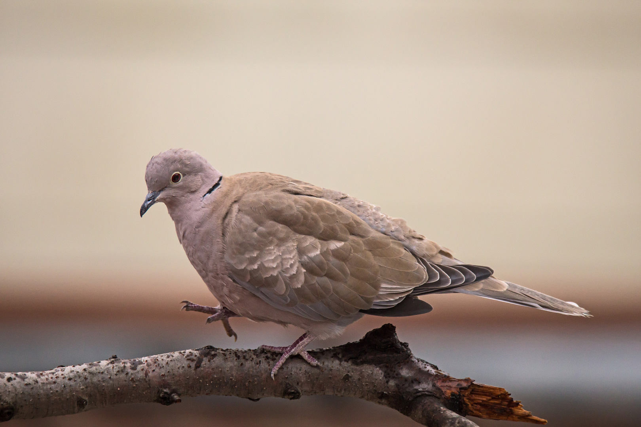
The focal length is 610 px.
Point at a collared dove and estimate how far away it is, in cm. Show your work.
Position in the image: (307, 254)
Edges: (140, 209), (586, 315)
Size in the image = √((586 − 140)² + (315 − 209)²) = 458 px
Real size ≈ 31.0 cm
Distance from the camera = focal length × real size ÷ size in the image = 610 × 31.0 ÷ 458 = 41.3 cm
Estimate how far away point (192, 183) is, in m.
0.42
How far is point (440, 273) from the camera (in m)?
0.41
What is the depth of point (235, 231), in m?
0.41
